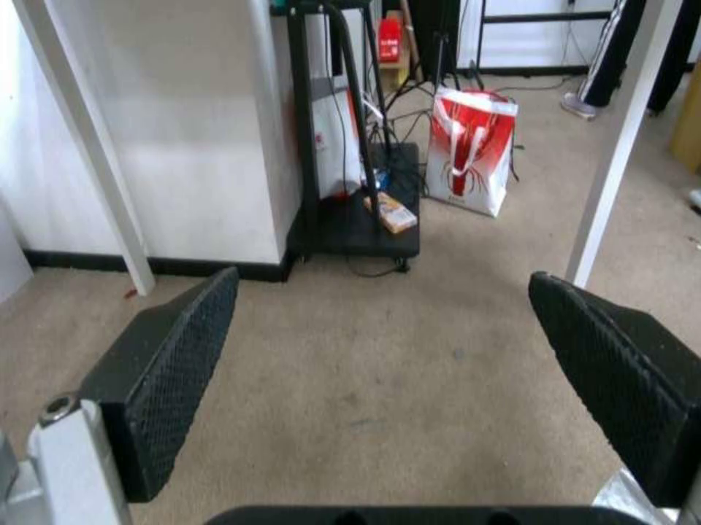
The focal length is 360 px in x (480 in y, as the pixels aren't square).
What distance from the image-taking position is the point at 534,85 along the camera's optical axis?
94.45 inches

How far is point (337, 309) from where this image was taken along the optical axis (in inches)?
39.40

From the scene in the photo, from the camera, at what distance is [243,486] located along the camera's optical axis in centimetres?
68.4

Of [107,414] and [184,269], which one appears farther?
[184,269]

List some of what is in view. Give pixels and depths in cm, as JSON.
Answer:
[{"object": "black stand", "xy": [358, 211], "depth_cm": 120.1}]

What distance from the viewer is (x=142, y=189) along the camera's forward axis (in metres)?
1.024

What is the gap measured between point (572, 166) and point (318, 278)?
3.997 feet

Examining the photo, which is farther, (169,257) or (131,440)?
(169,257)

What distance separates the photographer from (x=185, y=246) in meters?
1.095

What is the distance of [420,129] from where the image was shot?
1864mm

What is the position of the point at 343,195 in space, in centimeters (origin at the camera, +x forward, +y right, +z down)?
(125.2, -2.1, -18.6)

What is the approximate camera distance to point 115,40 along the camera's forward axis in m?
0.847

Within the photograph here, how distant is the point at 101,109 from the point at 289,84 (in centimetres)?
50.3

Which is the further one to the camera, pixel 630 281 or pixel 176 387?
pixel 630 281

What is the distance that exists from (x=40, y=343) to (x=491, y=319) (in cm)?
123.8

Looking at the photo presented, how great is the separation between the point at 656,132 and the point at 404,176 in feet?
4.666

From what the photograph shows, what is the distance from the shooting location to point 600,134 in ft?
5.844

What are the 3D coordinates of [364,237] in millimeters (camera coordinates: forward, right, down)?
(1102, 45, -65)
